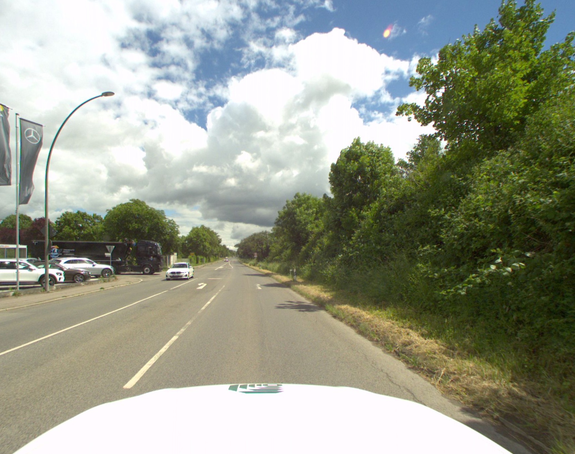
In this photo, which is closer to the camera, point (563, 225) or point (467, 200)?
point (563, 225)

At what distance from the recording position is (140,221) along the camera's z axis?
147ft

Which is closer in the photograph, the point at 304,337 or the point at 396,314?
the point at 304,337

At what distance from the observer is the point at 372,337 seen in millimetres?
6431

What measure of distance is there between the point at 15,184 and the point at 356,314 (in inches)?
705

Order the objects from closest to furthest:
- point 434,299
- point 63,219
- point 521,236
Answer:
point 521,236 < point 434,299 < point 63,219

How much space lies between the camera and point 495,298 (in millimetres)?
6338

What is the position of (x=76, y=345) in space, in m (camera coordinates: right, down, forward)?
(-3.85, 2.11, 5.42)

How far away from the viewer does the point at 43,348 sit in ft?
17.1

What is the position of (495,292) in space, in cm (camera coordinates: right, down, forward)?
(367, 119, 627)

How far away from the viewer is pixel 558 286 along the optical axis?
5.15 metres

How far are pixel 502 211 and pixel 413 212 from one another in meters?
4.24

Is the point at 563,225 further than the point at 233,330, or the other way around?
the point at 233,330

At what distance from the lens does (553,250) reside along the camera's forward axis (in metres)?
5.45

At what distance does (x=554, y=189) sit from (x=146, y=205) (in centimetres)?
4496

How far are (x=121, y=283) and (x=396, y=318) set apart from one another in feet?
63.1

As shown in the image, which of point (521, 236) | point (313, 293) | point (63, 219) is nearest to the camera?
point (521, 236)

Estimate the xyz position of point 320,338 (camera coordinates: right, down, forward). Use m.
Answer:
(0.61, 2.13, 6.29)

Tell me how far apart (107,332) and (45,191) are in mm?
13018

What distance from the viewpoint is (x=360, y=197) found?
20321mm

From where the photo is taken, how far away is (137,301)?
11763mm

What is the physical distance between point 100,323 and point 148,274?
28946mm

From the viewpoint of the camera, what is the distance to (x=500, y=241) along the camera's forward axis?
7.06 metres
